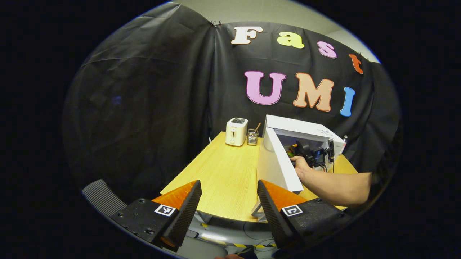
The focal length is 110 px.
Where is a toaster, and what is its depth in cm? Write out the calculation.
Pixel: (236, 131)
Edge pixels: (225, 130), (246, 133)
Span in pixels = √((246 − 225)² + (133 − 130)²) = 21 px
Actual span ≈ 13.0 cm
Depth = focal length × actual span ÷ span in pixels = 110 × 13.0 ÷ 21 = 68.1 cm
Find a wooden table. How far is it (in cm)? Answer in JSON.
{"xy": [219, 176], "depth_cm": 45.5}
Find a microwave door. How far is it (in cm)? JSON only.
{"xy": [277, 162], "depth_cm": 24.2}
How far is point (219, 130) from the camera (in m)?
0.96
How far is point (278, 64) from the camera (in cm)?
66.2
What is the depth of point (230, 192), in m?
0.37
